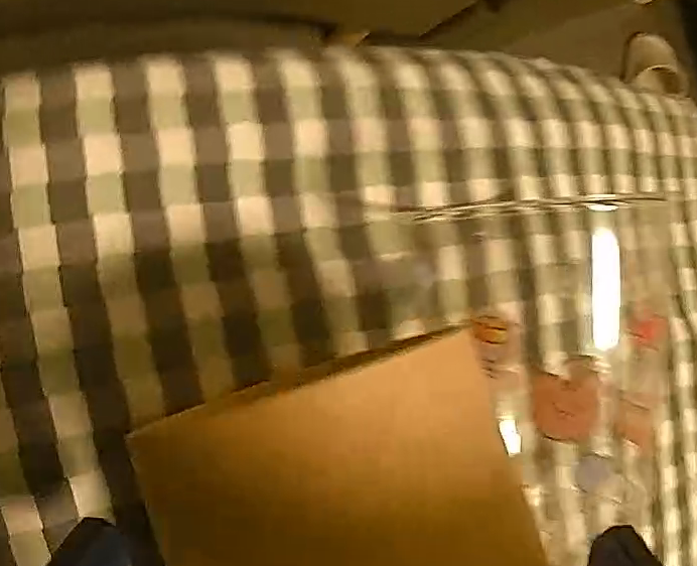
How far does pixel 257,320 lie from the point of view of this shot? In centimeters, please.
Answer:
15.6 centimeters
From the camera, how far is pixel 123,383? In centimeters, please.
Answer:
13.9 centimeters
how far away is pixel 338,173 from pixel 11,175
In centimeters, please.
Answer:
8.7 centimeters
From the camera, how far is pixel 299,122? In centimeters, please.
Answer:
16.6 centimeters
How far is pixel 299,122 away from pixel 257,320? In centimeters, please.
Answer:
5.5 centimeters
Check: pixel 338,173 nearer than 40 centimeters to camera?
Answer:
yep
